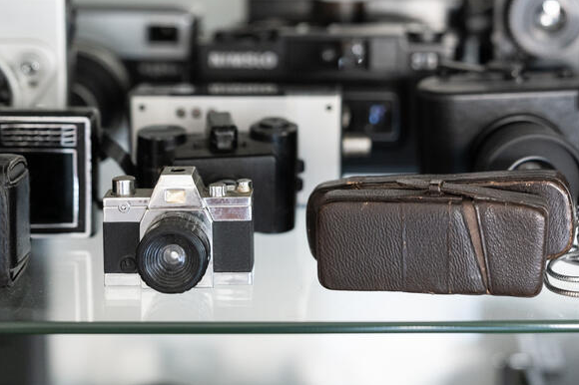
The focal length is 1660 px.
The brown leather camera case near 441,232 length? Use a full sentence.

Based on the photo, the length of the brown leather camera case near 441,232 is estimated at 10.3 cm.

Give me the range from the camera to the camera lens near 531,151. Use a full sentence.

Seen from the camera, the camera lens near 531,151 lies at a depth of 71.9 cm.

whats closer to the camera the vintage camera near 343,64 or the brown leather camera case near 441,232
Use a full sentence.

Of the brown leather camera case near 441,232 and the vintage camera near 343,64, the one nearer the lens is the brown leather camera case.

